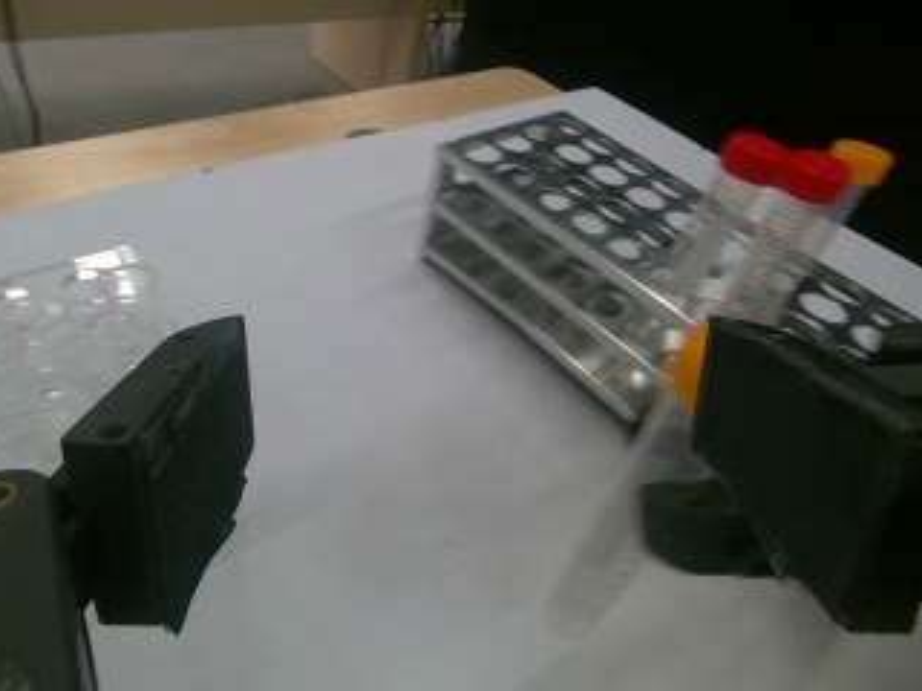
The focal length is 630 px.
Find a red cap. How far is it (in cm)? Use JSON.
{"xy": [750, 154], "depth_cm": 21.3}
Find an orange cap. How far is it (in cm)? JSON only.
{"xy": [868, 162], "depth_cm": 24.6}
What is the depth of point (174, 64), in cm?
201.7
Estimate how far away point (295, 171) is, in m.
0.413
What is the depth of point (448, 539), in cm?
24.3
